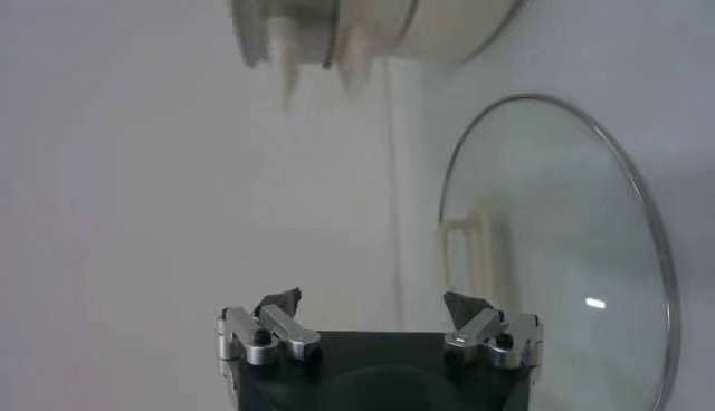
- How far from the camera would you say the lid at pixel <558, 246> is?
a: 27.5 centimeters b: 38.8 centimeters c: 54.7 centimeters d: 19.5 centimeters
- a
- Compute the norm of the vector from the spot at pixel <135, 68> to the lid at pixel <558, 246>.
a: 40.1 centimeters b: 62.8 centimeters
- b
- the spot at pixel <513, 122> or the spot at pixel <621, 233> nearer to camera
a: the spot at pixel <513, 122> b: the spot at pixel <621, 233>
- b
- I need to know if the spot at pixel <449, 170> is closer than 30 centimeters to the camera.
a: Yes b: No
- b
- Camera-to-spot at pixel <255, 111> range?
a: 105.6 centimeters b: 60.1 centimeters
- b
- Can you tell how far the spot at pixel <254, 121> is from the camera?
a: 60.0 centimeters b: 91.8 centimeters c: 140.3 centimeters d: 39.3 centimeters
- a
